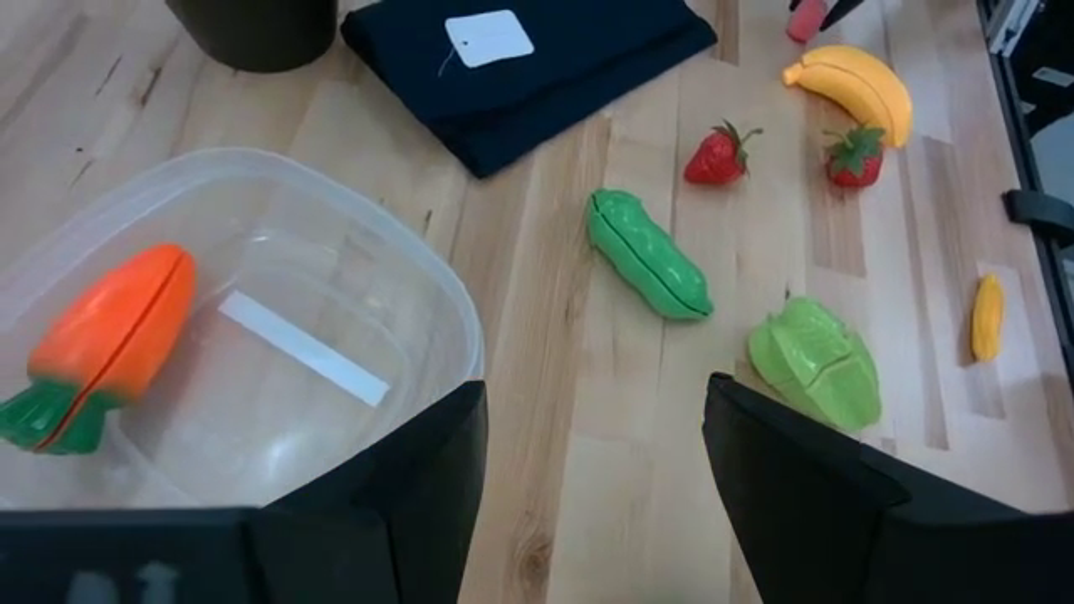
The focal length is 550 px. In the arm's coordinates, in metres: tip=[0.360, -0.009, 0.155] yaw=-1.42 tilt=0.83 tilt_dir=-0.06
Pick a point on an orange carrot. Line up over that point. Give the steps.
Orange carrot: at (101, 346)
Spot straight below the gripper: (490, 499)
Error right in the picture: about -0.154 m
Error up in the picture: about 0.045 m
Picture right, in the arm's axes = (cos(yaw), sin(yaw)) = (cos(-1.42), sin(-1.42)) = (0.150, -0.989)
Picture up, in the arm's axes = (-sin(yaw), cos(yaw)) = (0.989, 0.150)
Move = error right * picture right + error up * picture up = -0.154 * (0.150, -0.989) + 0.045 * (0.989, 0.150) = (0.021, 0.159) m
Goal = tip + move = (0.360, -0.009) + (0.021, 0.159) = (0.381, 0.150) m
Length of the move = sqrt(0.021^2 + 0.159^2) = 0.160 m
Lined up before moving (within 0.02 m)? 0.160 >= 0.02, so no
